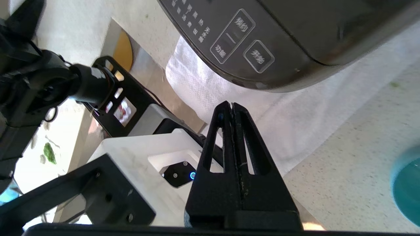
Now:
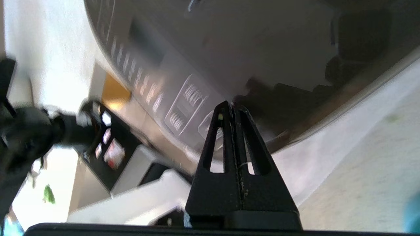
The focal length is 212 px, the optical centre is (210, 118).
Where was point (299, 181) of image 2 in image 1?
[302, 139]
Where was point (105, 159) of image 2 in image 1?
[116, 114]
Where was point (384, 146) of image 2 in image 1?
[383, 109]
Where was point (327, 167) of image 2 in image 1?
[330, 127]
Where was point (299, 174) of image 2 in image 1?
[303, 133]
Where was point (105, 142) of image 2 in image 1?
[116, 99]
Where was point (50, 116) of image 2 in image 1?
[66, 65]
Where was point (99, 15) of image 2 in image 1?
out of view
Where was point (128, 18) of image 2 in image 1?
out of view
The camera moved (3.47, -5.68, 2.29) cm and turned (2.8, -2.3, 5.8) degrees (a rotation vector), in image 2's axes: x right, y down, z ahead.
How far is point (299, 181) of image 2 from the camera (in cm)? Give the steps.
Same point in image 1: (302, 139)
Lens distortion: small
Corrected for the turn = (302, 139) rotated by (-2.8, 2.3, -5.8) degrees = (315, 140)
Shift in y = 140 - 181 = -41 px
Pixels from centre = 140 - 118 = 22 px
Depth = (focal length * move down - pixels from centre * move ahead) / shift = (212 * (-5.68) - 22 * 2.29) / (-41) = (-1204.16 - 50.38) / (-41) = -1254.54 / (-41) = 30.6 cm
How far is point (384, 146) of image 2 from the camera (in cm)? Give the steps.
Same point in image 1: (383, 109)
Lens distortion: small
Corrected for the turn = (383, 109) rotated by (-2.8, 2.3, -5.8) degrees = (396, 101)
Shift in y = 101 - 146 = -45 px
Pixels from centre = 101 - 118 = -17 px
Depth = (focal length * move down - pixels from centre * move ahead) / shift = (212 * (-5.68) - (-17) * 2.29) / (-45) = (-1204.16 - (-38.93)) / (-45) = -1165.23 / (-45) = 25.9 cm
